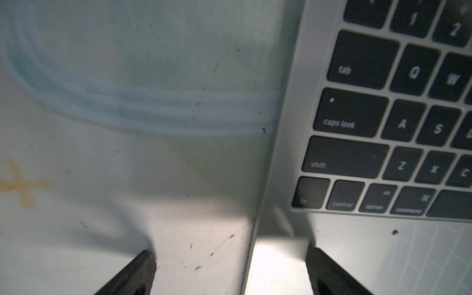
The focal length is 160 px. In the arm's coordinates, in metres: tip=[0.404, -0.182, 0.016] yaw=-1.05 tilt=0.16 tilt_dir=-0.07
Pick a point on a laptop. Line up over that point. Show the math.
Laptop: at (369, 192)
Spot straight below the gripper: (230, 249)
Gap right in the picture ≈ 0.072 m
Gap up in the picture ≈ 0.035 m
Picture right, in the arm's axes = (cos(yaw), sin(yaw)) = (cos(-1.05), sin(-1.05)) = (0.498, -0.867)
Picture up, in the arm's axes = (-sin(yaw), cos(yaw)) = (0.867, 0.498)
Move = gap right · picture right + gap up · picture up = 0.072 · (0.498, -0.867) + 0.035 · (0.867, 0.498) = (0.066, -0.045) m
New position = tip + move = (0.404, -0.182) + (0.066, -0.045) = (0.470, -0.227) m
Distance to move = √(0.066² + (-0.045)²) = 0.080 m
Lined up before the move (within 0.02 m)? 0.080 ≥ 0.02, so no
